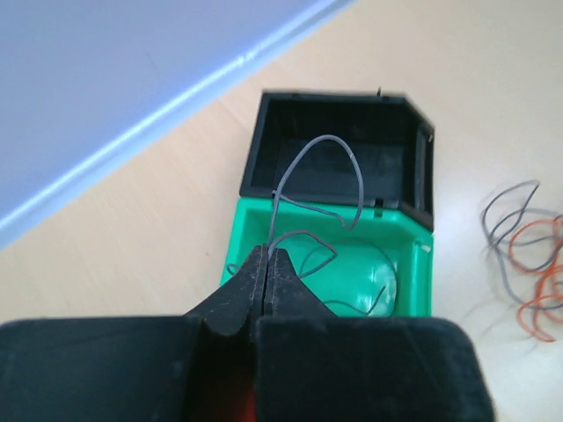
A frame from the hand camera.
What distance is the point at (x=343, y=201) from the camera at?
29.3cm

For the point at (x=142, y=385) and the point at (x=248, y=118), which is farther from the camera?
the point at (x=248, y=118)

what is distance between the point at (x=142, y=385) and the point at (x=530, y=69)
51.9cm

